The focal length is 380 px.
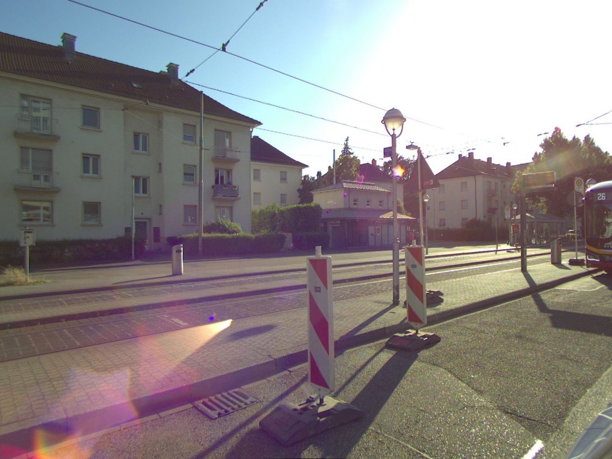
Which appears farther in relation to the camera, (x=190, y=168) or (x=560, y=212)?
(x=560, y=212)

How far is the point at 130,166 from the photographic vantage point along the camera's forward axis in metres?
25.6

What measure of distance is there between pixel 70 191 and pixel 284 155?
31871 millimetres

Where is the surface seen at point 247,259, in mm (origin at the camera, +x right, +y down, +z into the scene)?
(-3352, 1622, 21733)

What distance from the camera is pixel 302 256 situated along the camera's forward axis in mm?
22615

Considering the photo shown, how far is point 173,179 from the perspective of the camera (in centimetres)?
2699

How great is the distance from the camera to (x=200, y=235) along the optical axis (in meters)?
23.7

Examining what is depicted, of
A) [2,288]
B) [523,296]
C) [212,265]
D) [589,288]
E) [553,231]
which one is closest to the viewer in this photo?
[523,296]

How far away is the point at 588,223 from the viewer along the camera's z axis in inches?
516

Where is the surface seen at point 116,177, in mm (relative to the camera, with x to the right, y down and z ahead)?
(-12306, -3223, 24512)

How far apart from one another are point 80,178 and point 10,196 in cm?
355

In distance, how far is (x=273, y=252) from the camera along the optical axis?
26.4 m

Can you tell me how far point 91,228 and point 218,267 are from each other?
11.7 metres

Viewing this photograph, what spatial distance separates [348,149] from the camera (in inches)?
2801

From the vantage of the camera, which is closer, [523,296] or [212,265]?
[523,296]

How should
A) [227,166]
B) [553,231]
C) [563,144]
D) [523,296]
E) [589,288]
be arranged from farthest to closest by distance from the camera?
[563,144]
[553,231]
[227,166]
[589,288]
[523,296]

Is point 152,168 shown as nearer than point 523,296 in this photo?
No

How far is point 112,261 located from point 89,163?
7385 millimetres

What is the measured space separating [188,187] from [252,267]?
14130mm

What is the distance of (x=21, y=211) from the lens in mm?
21449

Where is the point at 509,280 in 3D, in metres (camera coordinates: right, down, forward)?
(5.52, 1.33, 10.36)

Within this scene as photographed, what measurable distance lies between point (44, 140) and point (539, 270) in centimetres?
2558

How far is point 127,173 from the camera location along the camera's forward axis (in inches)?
1005
